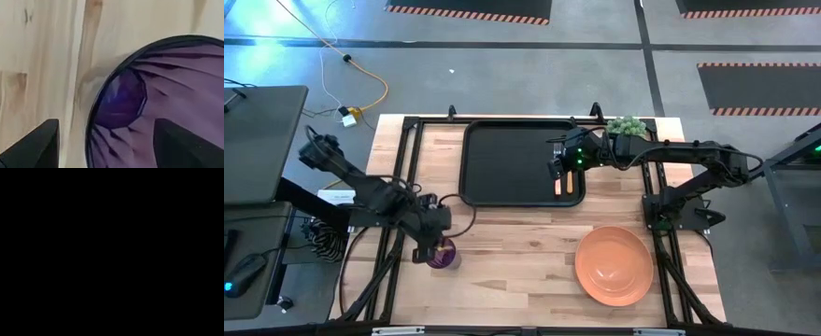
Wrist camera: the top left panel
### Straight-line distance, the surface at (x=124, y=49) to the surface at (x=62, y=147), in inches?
4 inches

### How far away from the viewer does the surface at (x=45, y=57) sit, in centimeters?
28 centimeters

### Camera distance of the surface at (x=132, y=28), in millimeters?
300 millimeters

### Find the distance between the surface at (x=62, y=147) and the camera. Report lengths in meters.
0.29 meters

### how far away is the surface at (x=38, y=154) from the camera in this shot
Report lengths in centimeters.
8 centimeters

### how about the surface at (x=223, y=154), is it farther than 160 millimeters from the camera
no

